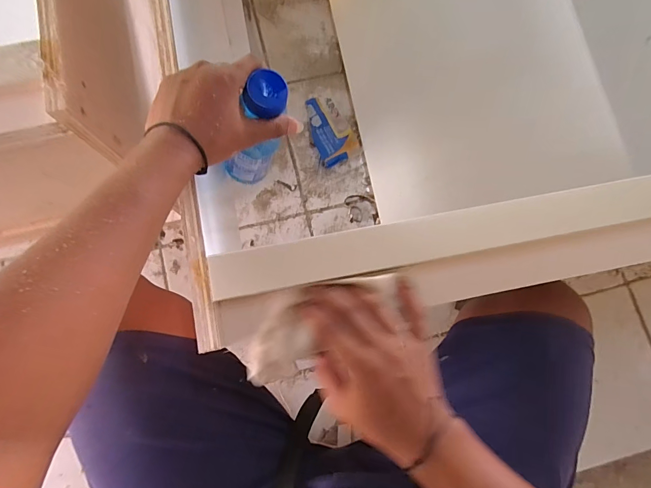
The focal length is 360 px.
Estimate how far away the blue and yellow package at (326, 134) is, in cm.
78.5
